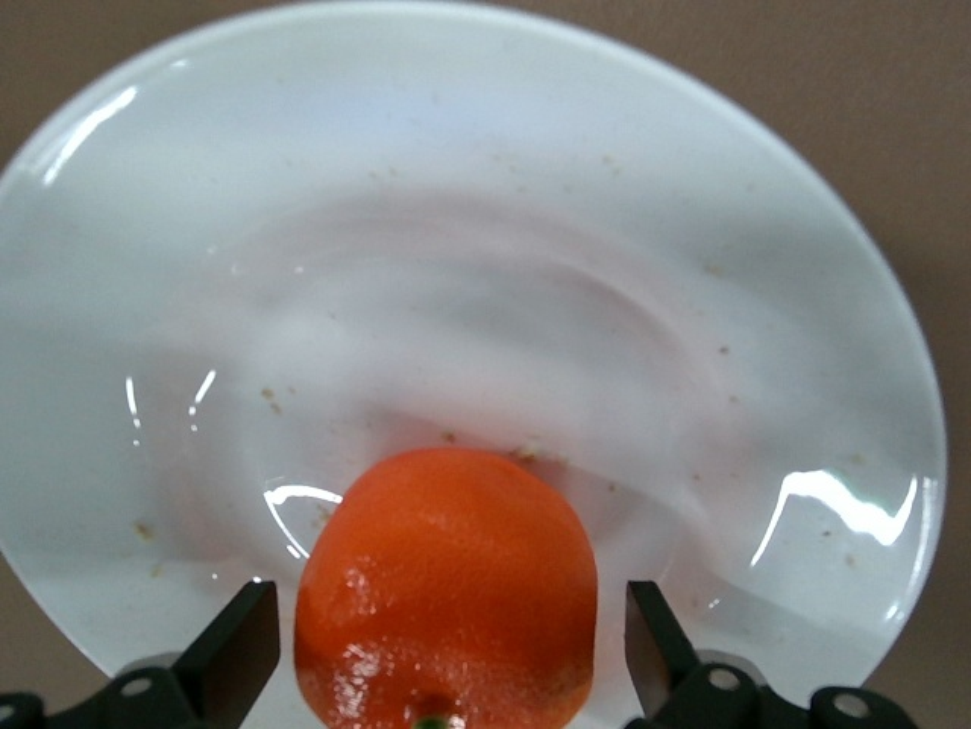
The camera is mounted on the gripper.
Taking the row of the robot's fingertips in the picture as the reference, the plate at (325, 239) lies above it.
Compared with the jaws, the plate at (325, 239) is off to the left.
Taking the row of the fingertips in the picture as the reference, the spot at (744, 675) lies below it.
